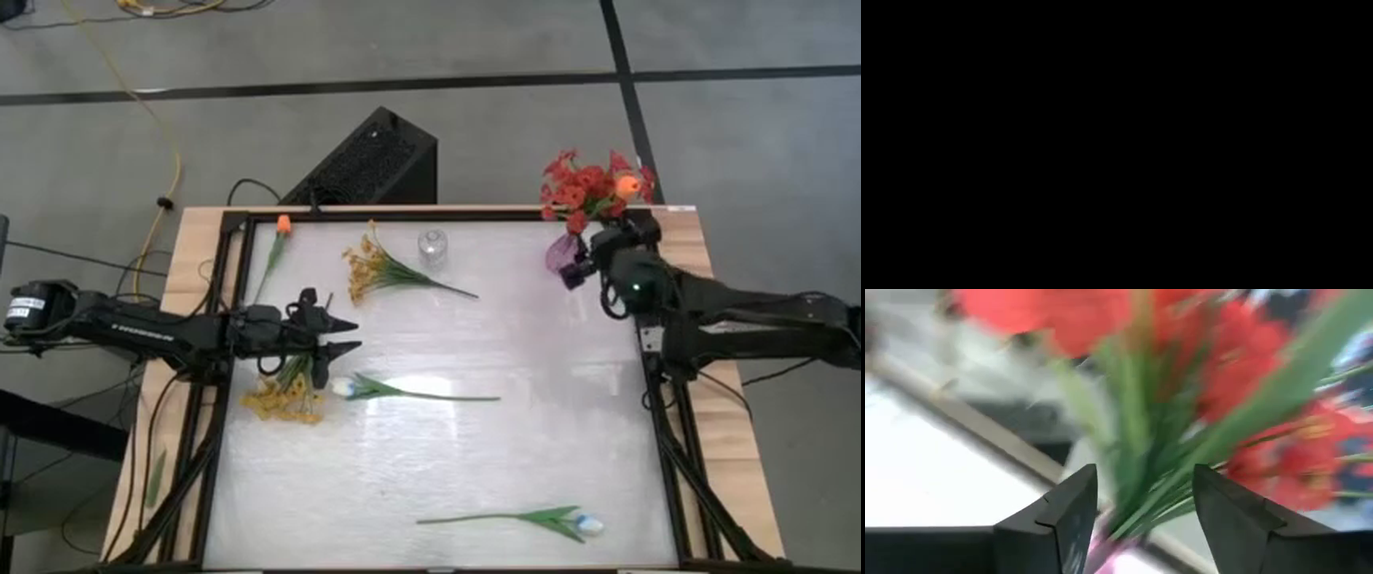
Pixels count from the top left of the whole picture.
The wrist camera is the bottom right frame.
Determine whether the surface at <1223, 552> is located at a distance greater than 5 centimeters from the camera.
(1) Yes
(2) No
1

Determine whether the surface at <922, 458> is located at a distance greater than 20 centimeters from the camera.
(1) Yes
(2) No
1

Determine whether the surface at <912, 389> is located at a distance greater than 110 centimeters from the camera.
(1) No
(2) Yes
1

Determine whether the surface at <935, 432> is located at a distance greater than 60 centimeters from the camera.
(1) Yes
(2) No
2

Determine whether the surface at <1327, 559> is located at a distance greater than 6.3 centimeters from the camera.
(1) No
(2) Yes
1

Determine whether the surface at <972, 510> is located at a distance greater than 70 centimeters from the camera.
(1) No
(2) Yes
1

